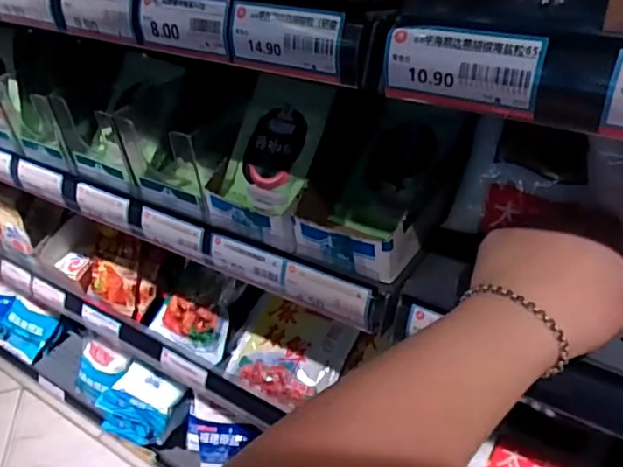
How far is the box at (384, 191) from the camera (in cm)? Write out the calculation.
Opposite edges: (411, 103), (354, 272)
Actual span ~ 14.4 cm
Span in the image = sqrt((411 - 354)**2 + (272 - 103)**2) = 178 px
Focal length ~ 570 px
Depth = focal length * actual span / span in the image = 570 * 14.4 / 178 = 46.1 cm
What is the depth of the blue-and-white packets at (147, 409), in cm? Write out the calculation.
Opposite edges: (105, 390), (176, 427)
Actual span ~ 12.5 cm
Span in the image = sqrt((176 - 105)**2 + (427 - 390)**2) = 80 px
Depth = focal length * actual span / span in the image = 570 * 12.5 / 80 = 89.1 cm
